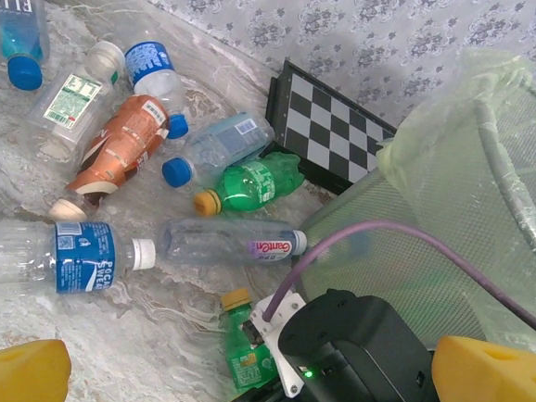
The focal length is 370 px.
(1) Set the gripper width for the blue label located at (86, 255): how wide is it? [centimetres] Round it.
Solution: Approximately 5cm.
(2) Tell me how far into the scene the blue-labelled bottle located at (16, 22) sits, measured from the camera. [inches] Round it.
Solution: Approximately 15in.
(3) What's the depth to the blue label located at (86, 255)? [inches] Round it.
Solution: Approximately 12in.
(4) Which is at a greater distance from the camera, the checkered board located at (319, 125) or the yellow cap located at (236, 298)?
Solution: The checkered board.
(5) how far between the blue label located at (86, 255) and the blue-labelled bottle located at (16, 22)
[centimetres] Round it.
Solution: Approximately 26cm.
